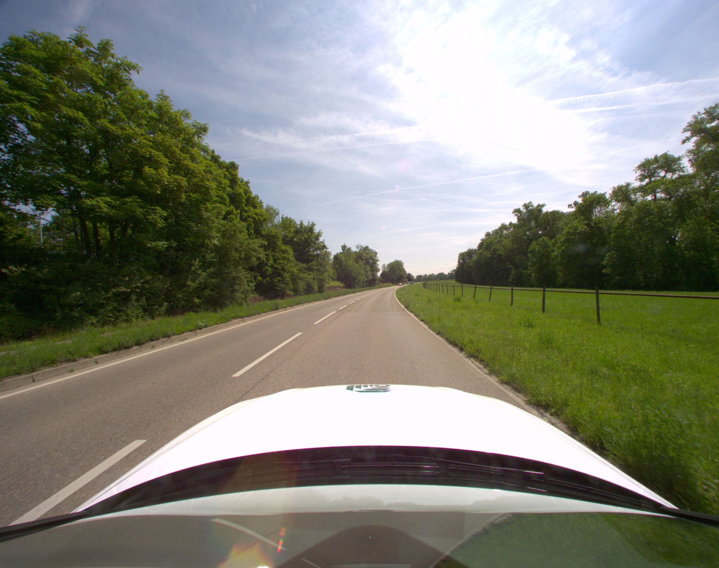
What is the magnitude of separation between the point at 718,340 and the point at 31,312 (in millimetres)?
19137

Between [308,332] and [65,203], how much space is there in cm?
1055

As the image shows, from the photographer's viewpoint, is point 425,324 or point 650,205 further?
point 650,205

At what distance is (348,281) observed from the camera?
202 feet

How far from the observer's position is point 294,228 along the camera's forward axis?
43.0m

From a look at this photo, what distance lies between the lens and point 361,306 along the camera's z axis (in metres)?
17.6

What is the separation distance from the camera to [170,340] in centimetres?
760

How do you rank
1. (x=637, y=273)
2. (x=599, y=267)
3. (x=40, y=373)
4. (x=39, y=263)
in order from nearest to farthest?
1. (x=40, y=373)
2. (x=39, y=263)
3. (x=637, y=273)
4. (x=599, y=267)

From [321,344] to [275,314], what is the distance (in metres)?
8.14

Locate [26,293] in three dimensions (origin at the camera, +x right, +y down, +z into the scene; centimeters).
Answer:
(-1114, 37, 886)

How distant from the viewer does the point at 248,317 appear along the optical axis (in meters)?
12.1

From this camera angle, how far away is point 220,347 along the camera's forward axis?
6.69m

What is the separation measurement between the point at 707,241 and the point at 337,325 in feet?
234

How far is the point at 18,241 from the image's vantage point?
34.3 feet

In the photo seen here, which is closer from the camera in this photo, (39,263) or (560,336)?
(560,336)

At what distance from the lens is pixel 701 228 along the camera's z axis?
48.8 meters

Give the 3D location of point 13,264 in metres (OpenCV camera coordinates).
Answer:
(-12.75, -0.65, 9.77)

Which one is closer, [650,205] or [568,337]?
[568,337]

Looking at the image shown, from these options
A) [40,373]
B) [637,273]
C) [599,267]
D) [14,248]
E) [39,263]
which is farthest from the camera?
[599,267]

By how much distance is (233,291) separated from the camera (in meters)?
18.2

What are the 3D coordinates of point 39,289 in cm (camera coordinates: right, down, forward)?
(-1085, 23, 898)

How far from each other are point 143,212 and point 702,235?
76685 mm

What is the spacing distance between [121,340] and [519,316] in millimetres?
12248
